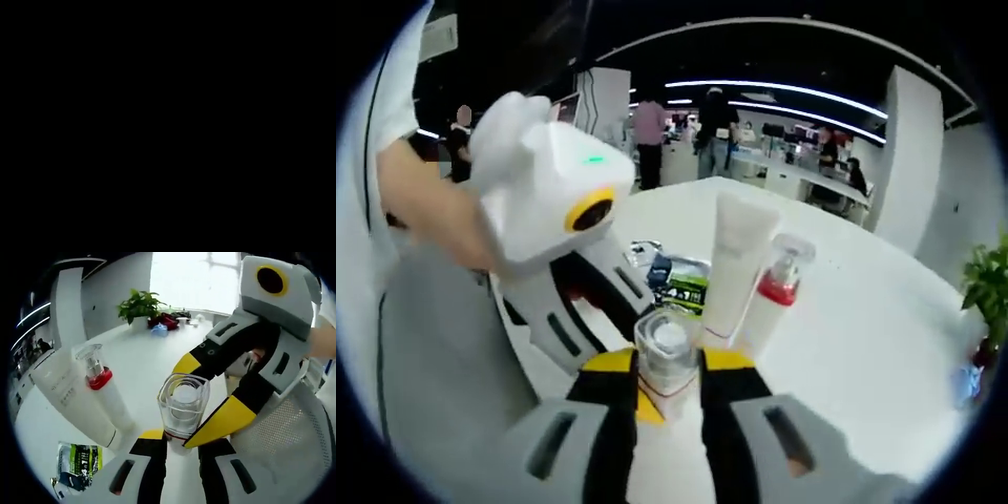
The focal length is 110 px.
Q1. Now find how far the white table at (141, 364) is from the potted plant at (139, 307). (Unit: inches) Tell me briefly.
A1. Straight line: 21.2 inches.

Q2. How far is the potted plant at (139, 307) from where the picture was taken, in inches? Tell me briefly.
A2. I'd estimate 24.4 inches.

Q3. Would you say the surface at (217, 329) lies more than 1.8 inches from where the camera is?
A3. Yes.

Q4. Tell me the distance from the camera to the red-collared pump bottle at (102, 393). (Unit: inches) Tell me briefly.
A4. Roughly 4.7 inches from the viewpoint.

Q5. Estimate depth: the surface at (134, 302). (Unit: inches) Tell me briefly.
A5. Roughly 25.0 inches from the viewpoint.

